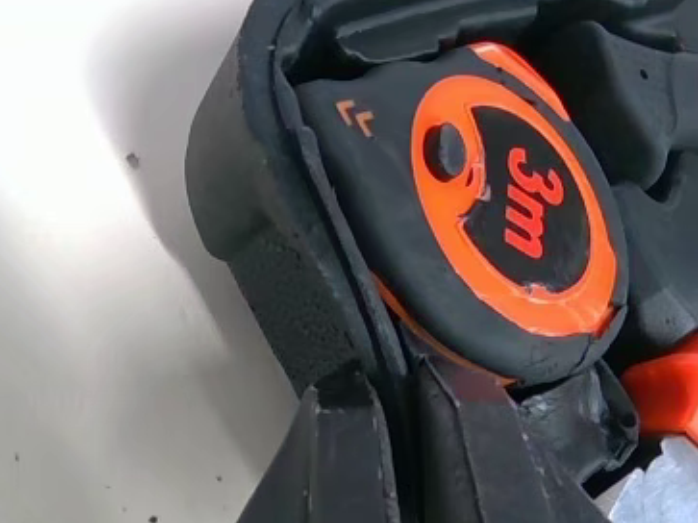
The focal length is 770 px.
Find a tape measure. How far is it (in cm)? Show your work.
Pixel: (475, 199)
Edges: (416, 64), (556, 378)
Span in the image = sqrt((556 - 416)^2 + (378 - 64)^2) = 344 px
Real span: about 5.0 cm
Depth = focal length * real span / span in the image = 770 * 5.0 / 344 = 11.2 cm
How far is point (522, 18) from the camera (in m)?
0.135
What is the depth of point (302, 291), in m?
0.101
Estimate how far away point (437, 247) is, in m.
0.101
